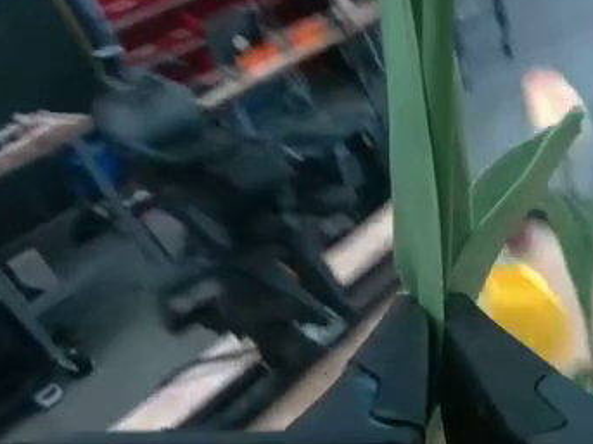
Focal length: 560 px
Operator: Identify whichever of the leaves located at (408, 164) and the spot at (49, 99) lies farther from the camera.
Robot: The spot at (49, 99).
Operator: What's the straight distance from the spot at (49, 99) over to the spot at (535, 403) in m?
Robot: Around 4.35m.
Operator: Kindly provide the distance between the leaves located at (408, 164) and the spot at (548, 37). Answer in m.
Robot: Around 4.41m.
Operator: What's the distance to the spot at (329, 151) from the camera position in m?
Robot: Around 2.44m.
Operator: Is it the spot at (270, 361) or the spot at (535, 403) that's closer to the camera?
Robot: The spot at (535, 403).
